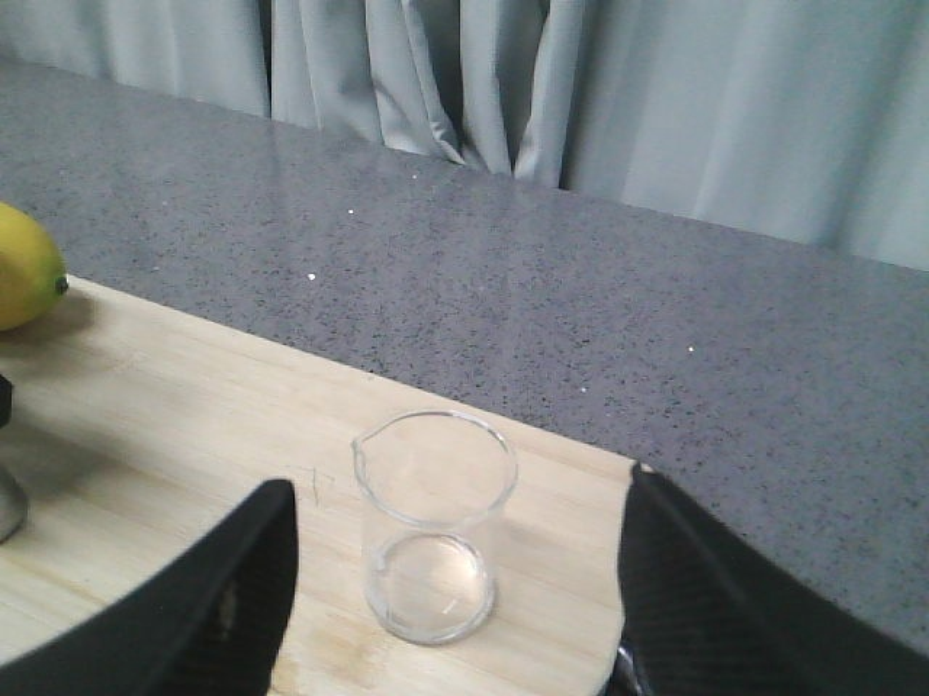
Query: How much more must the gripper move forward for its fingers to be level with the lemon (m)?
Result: Around 0.219 metres forward.
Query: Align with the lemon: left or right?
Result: The answer is left.
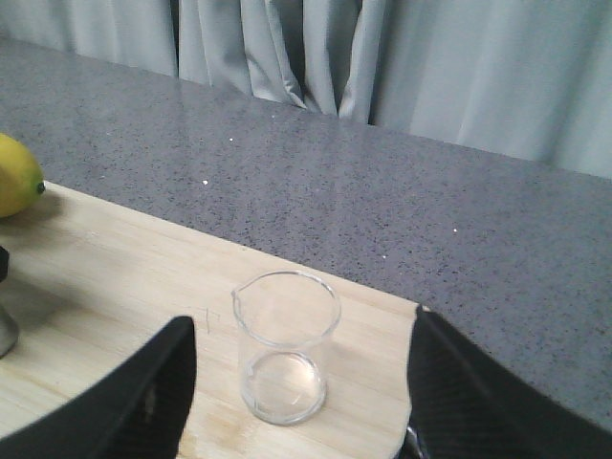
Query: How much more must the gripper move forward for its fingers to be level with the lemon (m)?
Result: Around 0.219 metres forward.
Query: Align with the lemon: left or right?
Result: The answer is left.
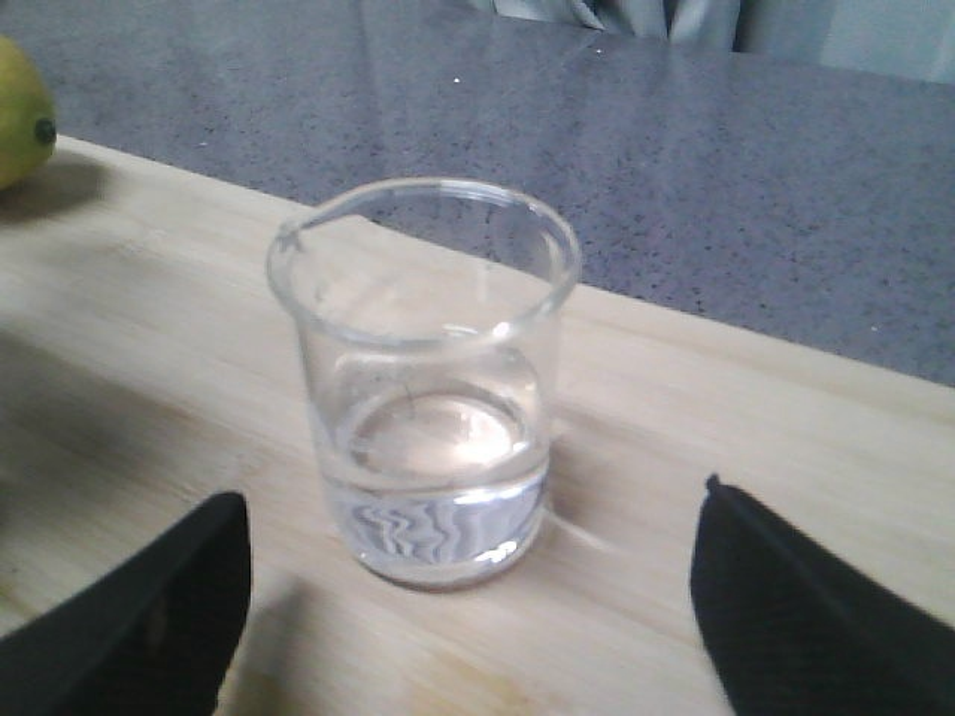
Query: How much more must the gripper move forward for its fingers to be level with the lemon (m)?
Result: Around 0.146 metres forward.
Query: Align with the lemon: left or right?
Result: The answer is left.
